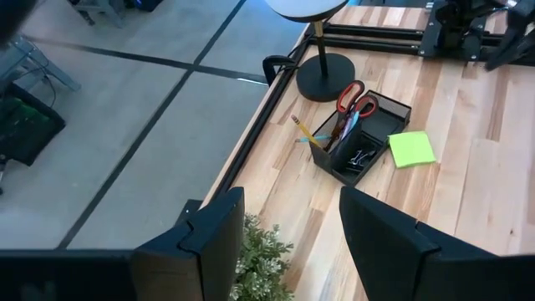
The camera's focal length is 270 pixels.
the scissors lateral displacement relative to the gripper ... right 0.145 m
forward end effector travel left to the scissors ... 0.401 m
